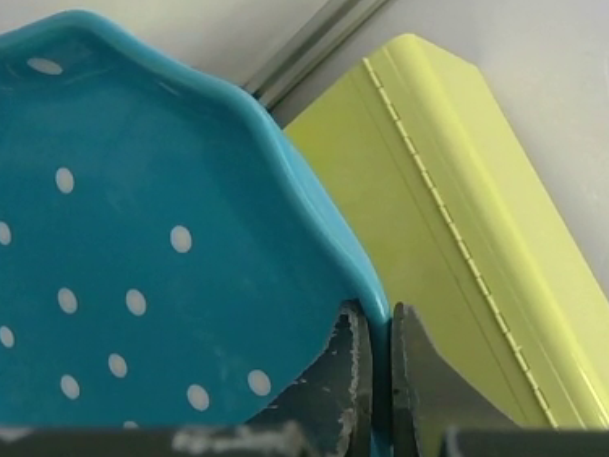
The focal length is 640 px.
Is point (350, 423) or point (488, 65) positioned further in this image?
point (488, 65)

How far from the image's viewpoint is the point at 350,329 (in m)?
0.123

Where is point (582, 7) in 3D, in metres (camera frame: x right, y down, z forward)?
(0.209, -0.168, 0.456)

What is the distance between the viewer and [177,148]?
0.173 m

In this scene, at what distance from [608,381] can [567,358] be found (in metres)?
0.039

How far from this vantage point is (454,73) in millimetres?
443

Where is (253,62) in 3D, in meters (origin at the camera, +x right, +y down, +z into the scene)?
(-0.044, -0.149, 0.583)

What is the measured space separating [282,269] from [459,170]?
25.1 cm

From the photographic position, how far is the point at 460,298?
1.271ft

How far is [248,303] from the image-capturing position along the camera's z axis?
0.557 feet

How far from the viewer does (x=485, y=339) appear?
1.247 ft

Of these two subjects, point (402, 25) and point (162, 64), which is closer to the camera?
point (162, 64)

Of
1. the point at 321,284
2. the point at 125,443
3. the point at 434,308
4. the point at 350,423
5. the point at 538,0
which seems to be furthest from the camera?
the point at 538,0

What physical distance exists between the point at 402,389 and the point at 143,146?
11.5 centimetres

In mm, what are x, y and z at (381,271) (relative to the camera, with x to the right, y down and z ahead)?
(52, 29, 427)

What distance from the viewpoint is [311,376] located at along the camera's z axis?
9.9 cm

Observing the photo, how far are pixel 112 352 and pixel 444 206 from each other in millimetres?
242

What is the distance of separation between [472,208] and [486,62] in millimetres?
185

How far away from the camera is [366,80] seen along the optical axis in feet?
1.363

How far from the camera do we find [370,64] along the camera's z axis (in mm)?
413

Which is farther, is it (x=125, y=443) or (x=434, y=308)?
(x=434, y=308)

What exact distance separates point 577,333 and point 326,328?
0.886ft

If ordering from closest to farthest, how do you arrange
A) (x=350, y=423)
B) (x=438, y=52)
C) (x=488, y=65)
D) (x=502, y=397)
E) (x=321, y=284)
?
1. (x=350, y=423)
2. (x=321, y=284)
3. (x=502, y=397)
4. (x=438, y=52)
5. (x=488, y=65)
